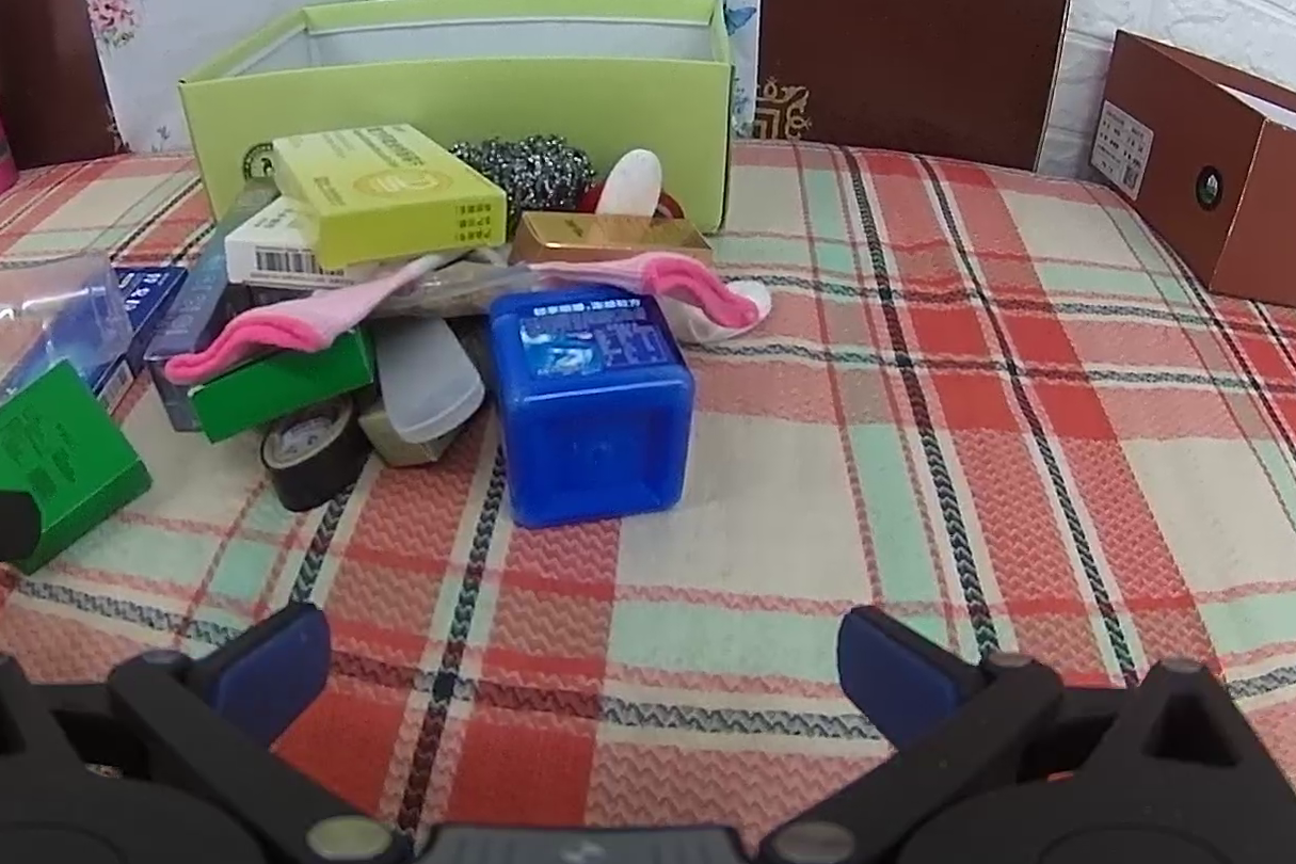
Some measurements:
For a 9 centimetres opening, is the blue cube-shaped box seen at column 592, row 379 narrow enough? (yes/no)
Yes
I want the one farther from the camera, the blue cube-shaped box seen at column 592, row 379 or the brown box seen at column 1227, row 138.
The brown box
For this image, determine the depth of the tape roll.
Approximately 24.1 centimetres
